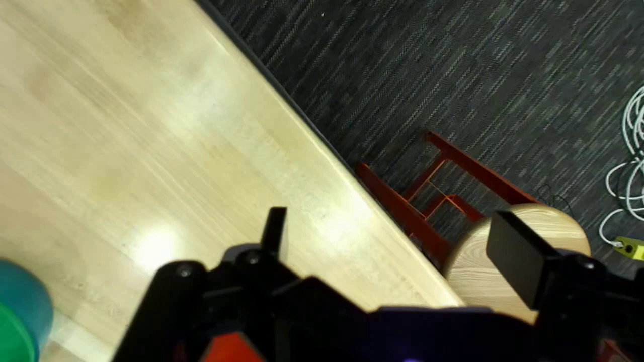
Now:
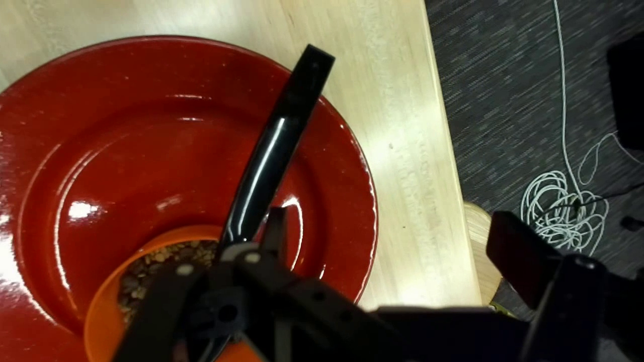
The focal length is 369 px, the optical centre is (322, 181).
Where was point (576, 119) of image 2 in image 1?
out of view
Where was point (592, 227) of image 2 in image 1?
out of view
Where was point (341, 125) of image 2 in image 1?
hidden
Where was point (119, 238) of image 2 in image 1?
out of view
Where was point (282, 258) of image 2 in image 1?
on the gripper
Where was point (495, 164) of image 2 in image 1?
[575, 100]
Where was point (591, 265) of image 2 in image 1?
on the gripper
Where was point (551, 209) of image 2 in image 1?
out of view
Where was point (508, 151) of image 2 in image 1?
[587, 80]
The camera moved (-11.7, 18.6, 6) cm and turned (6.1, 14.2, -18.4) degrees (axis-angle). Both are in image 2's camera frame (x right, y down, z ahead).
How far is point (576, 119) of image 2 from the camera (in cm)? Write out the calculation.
In image 1: out of view, so can't triangulate
Depth by eye ≈ 167.7 cm
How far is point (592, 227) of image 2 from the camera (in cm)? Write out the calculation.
In image 1: out of view, so can't triangulate
Depth by eye ≈ 189.1 cm
